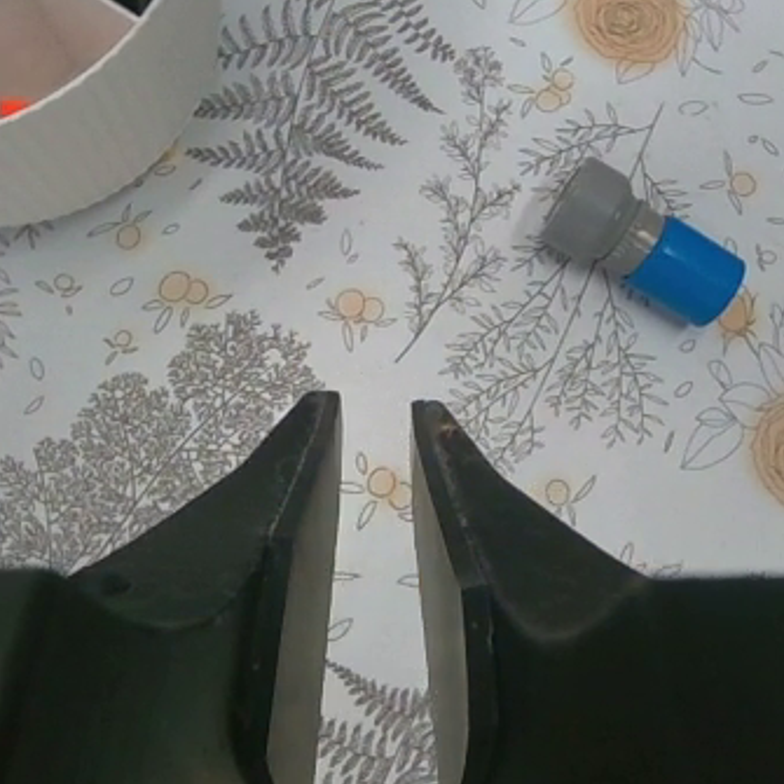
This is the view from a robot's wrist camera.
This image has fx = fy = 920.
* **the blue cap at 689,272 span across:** 30 mm
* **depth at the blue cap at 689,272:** 296 mm
